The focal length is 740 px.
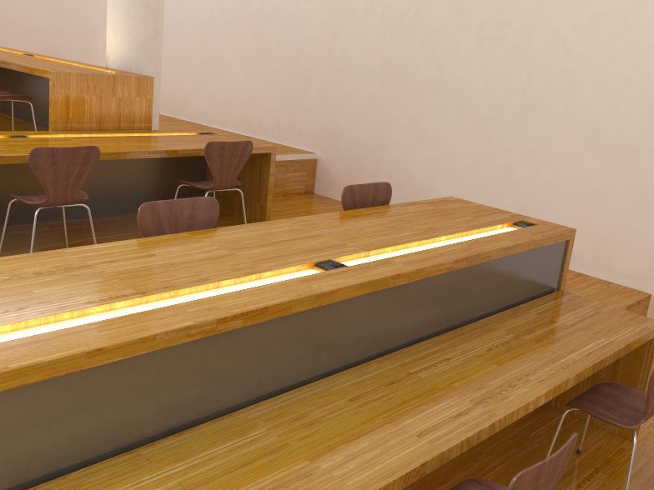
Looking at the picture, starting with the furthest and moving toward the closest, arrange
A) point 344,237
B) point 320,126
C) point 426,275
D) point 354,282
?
1. point 320,126
2. point 344,237
3. point 426,275
4. point 354,282

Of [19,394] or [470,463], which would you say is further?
[470,463]

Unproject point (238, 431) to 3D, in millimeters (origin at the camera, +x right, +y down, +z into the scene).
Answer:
(-248, 521, 2080)

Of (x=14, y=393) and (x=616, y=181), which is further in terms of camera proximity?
(x=616, y=181)

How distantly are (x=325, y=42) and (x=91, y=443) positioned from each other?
207 inches

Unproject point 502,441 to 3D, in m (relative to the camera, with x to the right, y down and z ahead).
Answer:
(0.81, 0.90, 3.39)

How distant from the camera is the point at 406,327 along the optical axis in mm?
2778

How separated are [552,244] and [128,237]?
2716 millimetres

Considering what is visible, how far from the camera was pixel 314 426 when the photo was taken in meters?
2.15

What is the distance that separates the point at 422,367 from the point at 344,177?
4.10 meters

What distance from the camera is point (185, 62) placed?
26.1 feet

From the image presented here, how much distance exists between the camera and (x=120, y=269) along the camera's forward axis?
7.71 feet

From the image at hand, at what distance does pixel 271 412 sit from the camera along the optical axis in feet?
7.22

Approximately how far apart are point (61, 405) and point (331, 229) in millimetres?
1573

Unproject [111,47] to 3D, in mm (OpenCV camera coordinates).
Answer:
(-1656, -1517, 5723)

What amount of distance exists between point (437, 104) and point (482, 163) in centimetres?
62

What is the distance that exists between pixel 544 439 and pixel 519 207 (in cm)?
236

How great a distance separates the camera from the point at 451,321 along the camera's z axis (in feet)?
9.89

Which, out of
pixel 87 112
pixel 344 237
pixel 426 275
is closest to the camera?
pixel 426 275

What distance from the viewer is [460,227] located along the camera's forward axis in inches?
135

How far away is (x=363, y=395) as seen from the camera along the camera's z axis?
2369mm

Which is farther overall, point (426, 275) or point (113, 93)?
point (113, 93)

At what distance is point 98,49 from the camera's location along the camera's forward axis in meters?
8.91
